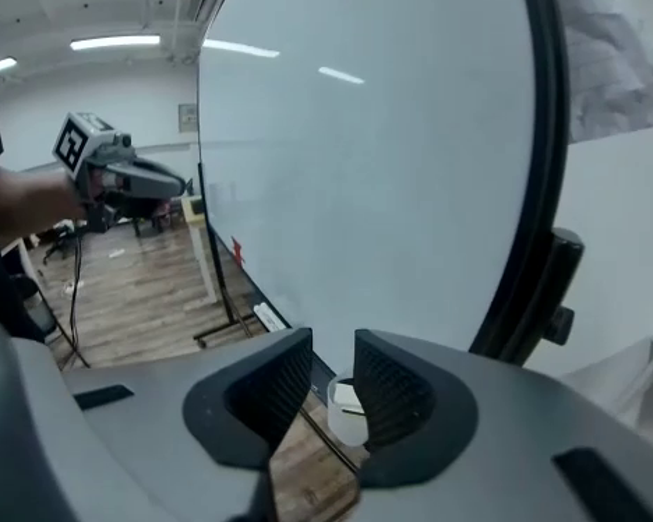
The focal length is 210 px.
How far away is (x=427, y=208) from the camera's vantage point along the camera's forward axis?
149mm

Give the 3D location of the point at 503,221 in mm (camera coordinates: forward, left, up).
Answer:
(109, -114, 22)

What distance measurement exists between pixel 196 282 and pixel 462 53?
2.353 m

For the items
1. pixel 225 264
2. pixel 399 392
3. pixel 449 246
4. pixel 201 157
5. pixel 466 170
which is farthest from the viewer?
pixel 225 264

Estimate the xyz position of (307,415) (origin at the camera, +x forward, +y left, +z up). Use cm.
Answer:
(68.4, 6.7, -55.3)

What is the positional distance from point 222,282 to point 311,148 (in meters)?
1.226

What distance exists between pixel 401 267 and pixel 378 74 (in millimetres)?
173

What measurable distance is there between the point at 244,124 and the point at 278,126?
158 millimetres

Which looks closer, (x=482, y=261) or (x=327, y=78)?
(x=482, y=261)

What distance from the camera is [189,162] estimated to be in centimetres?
321.8

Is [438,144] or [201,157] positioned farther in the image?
[201,157]

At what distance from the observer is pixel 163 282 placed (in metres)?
1.875

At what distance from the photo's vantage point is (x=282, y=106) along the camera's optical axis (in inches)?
9.82

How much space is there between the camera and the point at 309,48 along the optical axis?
0.173m

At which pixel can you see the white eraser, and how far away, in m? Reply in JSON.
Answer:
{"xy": [343, 399], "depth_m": 0.215}

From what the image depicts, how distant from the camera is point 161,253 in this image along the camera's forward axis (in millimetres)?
2405

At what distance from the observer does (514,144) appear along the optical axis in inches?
3.43

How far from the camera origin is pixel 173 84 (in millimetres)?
2435
